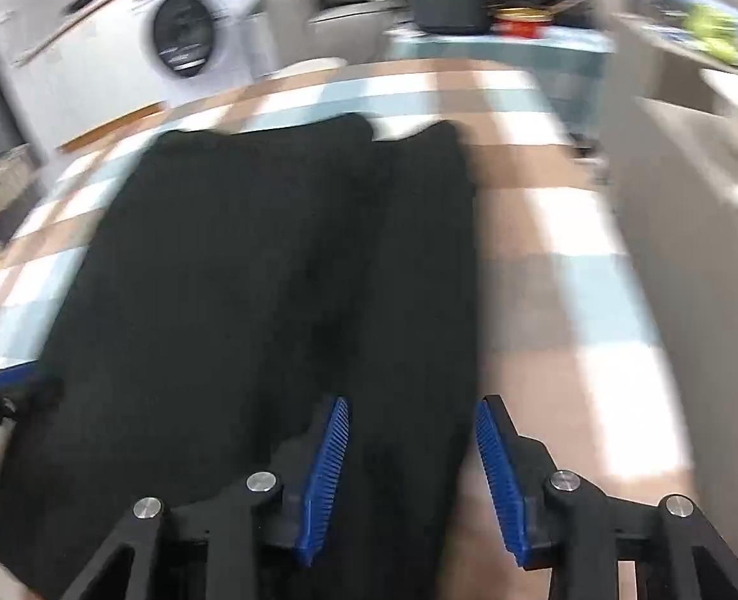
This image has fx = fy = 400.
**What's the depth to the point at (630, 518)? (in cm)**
5.7 cm.

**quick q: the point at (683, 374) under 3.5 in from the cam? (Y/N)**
N.

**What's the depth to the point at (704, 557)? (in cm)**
3.9 cm.

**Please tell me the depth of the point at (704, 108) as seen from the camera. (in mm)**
421 mm.

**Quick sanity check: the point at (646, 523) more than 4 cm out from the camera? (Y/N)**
Y.

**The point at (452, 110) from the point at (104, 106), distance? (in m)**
2.916 m.

